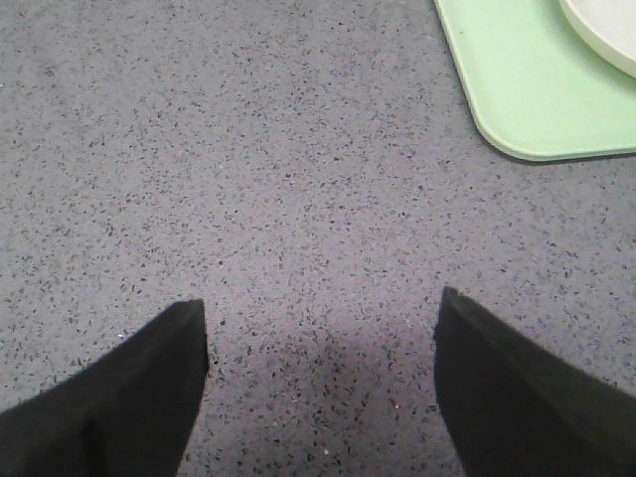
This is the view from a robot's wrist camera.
<question>Q: distance between the spot at column 104, row 308 and the spot at column 454, row 134? (in mm) Digits only.</question>
<answer>224</answer>
<question>Camera distance of the spot at column 454, row 134? (in mm) Digits only.</question>
<answer>304</answer>
<question>Please report the distance between the lens and the spot at column 171, row 356. (in mm) Digits only.</question>
<answer>92</answer>
<question>Could you check which is nearer to the camera, the spot at column 104, row 308 or the spot at column 320, row 67?</question>
<answer>spot at column 104, row 308</answer>
<question>Please compute the straight-line distance between the spot at column 310, row 116 and the spot at column 320, row 67. (in mm) Digits only.</question>
<answer>44</answer>
<question>Distance, the spot at column 512, row 204 to the spot at column 171, row 356? (in mm) Digits only.</question>
<answer>236</answer>
